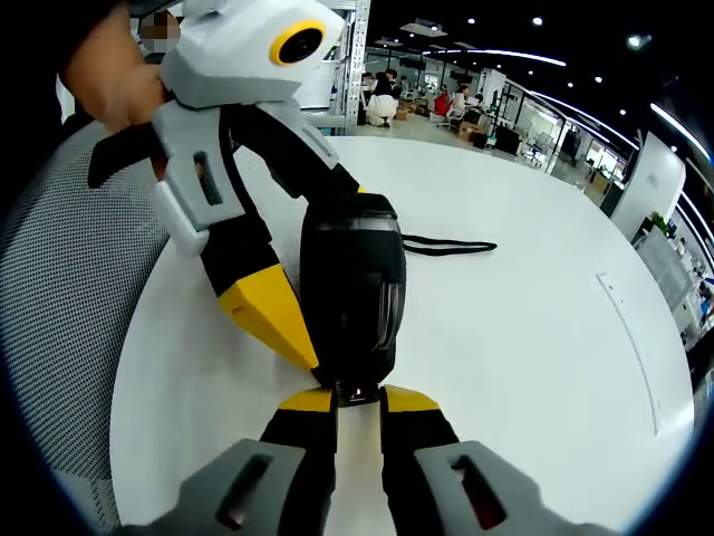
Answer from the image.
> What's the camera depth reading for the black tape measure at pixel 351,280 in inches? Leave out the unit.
3.4
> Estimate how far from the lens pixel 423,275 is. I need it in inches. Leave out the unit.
7.5
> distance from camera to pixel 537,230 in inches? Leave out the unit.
10.7
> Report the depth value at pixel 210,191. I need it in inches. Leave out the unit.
2.9
